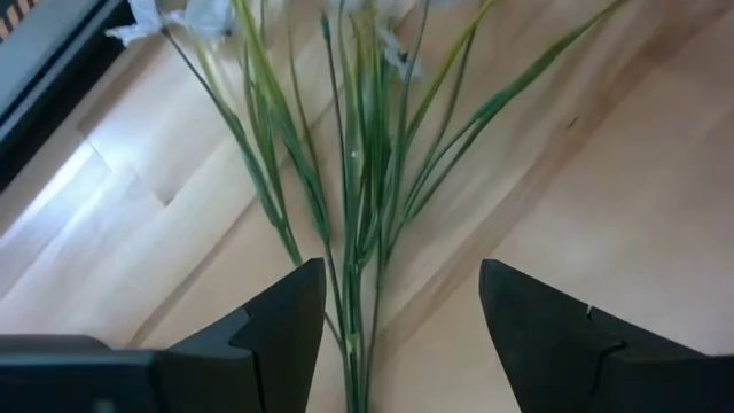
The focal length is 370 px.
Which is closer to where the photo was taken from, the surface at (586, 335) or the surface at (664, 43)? the surface at (586, 335)
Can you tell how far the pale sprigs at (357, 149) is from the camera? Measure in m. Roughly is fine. 0.18 meters
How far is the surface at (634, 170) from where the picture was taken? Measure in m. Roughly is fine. 0.16 meters
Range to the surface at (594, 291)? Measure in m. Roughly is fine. 0.16 meters
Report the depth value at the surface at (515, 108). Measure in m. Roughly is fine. 0.18 meters
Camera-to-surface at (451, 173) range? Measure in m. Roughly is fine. 0.18 meters
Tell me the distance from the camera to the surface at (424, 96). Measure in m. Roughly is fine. 0.18 meters
